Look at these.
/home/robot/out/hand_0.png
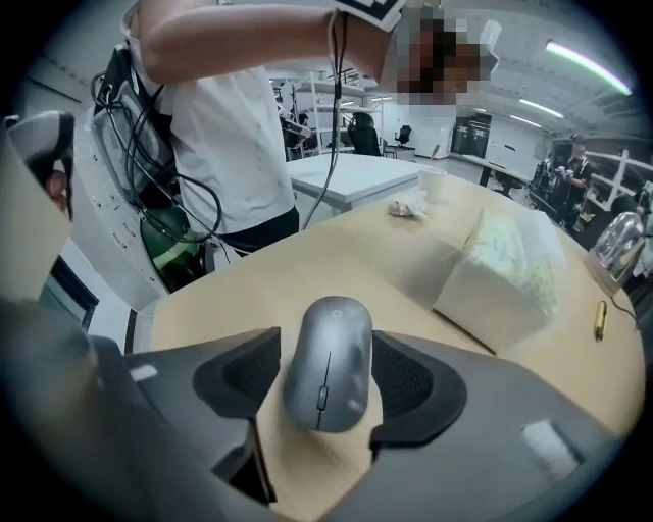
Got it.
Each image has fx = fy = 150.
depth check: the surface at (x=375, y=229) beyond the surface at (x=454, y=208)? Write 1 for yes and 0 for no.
0
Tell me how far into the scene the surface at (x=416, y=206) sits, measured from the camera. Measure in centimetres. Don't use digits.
Twenty-six centimetres.
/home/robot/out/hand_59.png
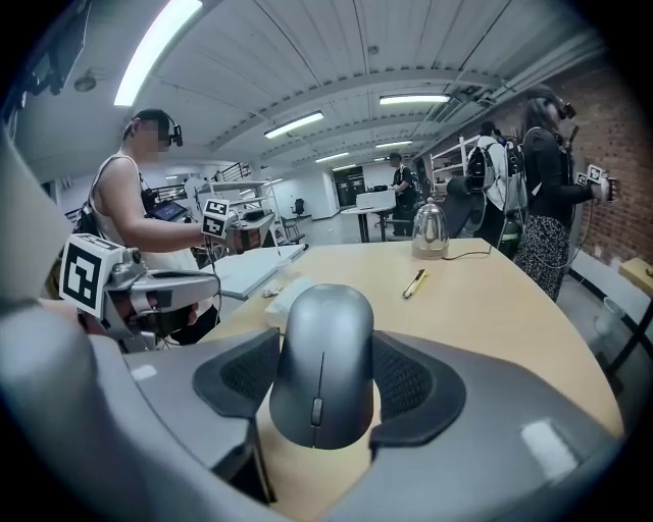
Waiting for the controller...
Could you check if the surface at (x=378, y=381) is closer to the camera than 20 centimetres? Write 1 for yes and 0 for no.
1
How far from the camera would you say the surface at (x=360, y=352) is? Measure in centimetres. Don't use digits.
Eight centimetres.
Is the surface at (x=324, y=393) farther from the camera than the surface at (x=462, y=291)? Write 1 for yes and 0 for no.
0
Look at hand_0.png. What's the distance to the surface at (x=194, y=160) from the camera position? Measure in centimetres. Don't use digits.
Twenty-two centimetres.
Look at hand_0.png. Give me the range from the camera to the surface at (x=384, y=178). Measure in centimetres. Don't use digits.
Forty-five centimetres.
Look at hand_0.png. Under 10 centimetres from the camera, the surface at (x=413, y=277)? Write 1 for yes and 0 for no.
0
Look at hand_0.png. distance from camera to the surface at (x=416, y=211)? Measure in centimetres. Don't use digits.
Twenty-six centimetres.
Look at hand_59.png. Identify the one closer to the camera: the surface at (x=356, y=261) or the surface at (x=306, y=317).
The surface at (x=306, y=317).
